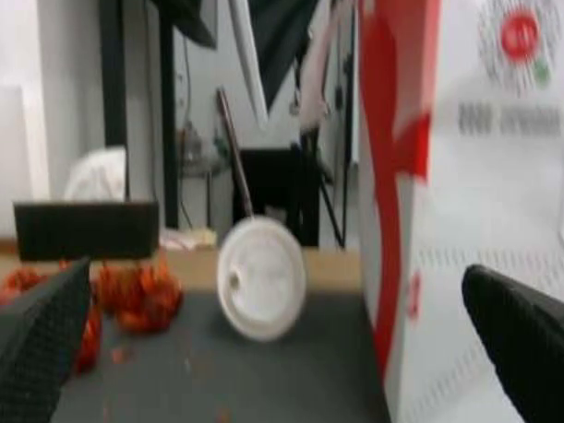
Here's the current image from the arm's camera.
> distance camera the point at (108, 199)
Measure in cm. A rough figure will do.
76
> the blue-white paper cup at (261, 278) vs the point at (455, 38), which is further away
blue-white paper cup at (261, 278)
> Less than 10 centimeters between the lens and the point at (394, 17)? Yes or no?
no
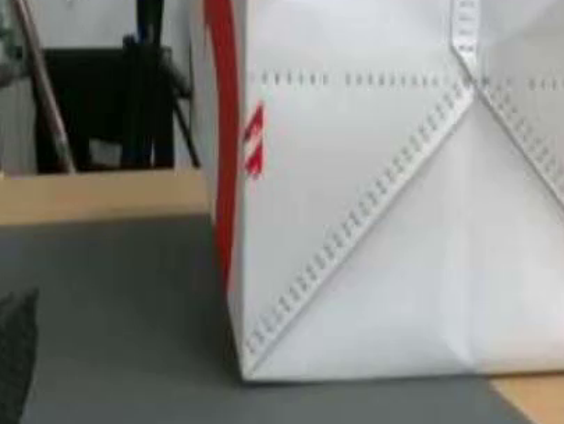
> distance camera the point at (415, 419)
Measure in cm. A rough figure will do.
26
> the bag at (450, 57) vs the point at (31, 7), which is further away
point at (31, 7)
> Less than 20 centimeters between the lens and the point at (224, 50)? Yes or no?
no
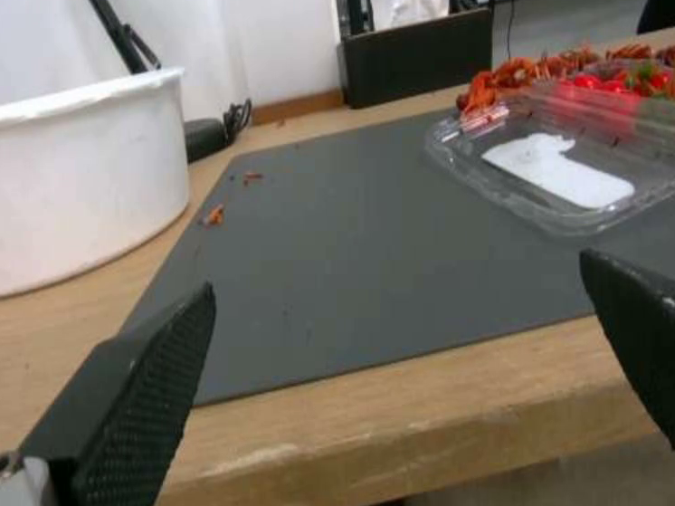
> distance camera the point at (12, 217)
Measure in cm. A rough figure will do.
29
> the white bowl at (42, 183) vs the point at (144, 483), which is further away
white bowl at (42, 183)
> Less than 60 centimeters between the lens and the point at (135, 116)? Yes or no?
yes
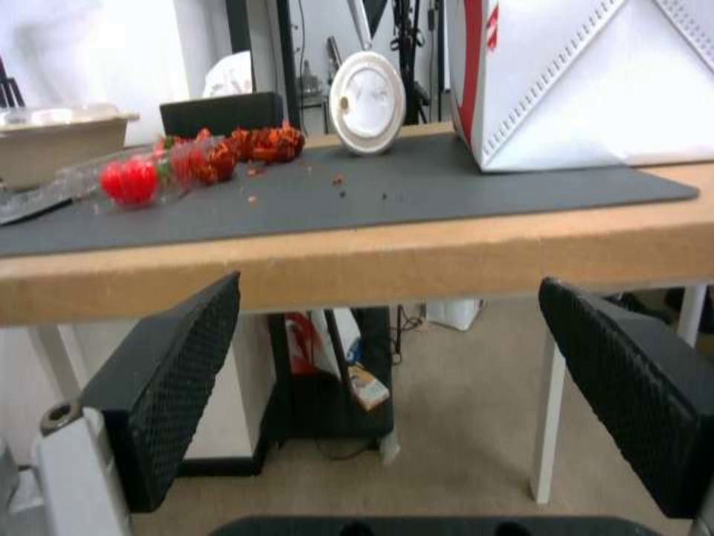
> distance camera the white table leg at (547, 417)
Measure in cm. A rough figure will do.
92
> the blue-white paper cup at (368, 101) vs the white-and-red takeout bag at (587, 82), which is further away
blue-white paper cup
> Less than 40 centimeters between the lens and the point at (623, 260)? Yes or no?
yes
